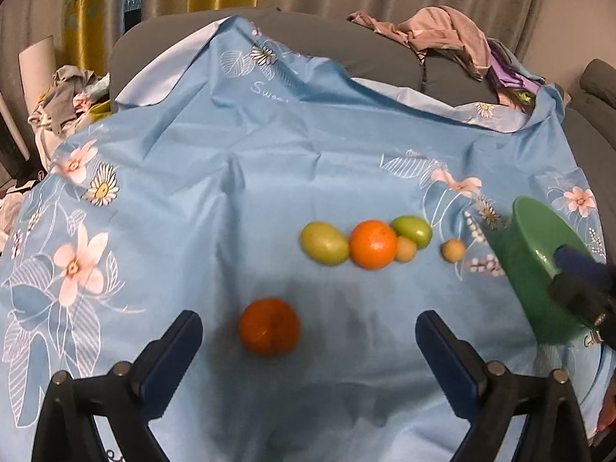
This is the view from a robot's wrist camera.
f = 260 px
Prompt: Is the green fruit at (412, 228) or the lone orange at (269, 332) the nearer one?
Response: The nearer one is the lone orange.

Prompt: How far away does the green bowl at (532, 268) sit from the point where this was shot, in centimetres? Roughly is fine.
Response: Depth: 19 centimetres.

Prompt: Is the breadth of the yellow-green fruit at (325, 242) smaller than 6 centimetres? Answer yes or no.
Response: yes

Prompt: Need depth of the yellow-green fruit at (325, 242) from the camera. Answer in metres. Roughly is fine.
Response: That's 0.22 metres.

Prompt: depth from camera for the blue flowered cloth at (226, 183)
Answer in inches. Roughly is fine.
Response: Depth: 10 inches.

